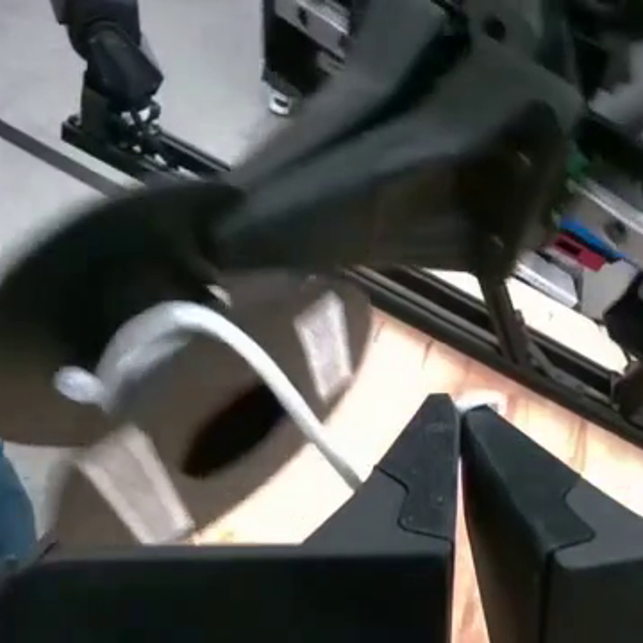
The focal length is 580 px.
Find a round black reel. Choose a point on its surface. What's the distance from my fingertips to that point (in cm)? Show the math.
Where the fingertips would meet: pixel (460, 422), depth ≈ 10.9 cm
Round black reel: pixel (118, 261), depth ≈ 10.0 cm
Forward = object depth - fingertip depth = 10.0 - 10.9 = -0.9 cm
Right of the fingertips ≈ -6.0 cm
Down from the fingertips ≈ -2.9 cm
Straight-line distance = √(forward² + right² + down²) = √((-0.9)² + (-6.0)² + (-2.9)²) = 6.7 cm
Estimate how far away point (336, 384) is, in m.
0.130
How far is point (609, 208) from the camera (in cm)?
13.8
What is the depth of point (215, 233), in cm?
11.1
